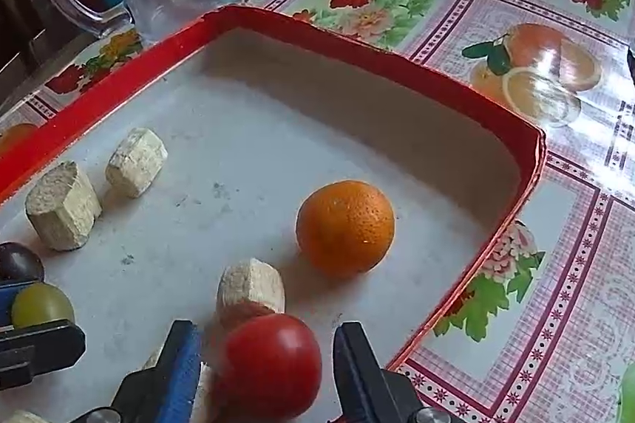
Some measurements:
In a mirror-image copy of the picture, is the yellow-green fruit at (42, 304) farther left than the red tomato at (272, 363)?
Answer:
no
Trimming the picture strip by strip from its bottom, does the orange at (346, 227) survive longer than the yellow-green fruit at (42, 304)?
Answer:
yes
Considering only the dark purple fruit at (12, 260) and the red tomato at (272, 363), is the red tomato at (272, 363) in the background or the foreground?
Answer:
the foreground
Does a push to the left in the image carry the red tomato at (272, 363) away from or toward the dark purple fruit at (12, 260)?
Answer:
toward
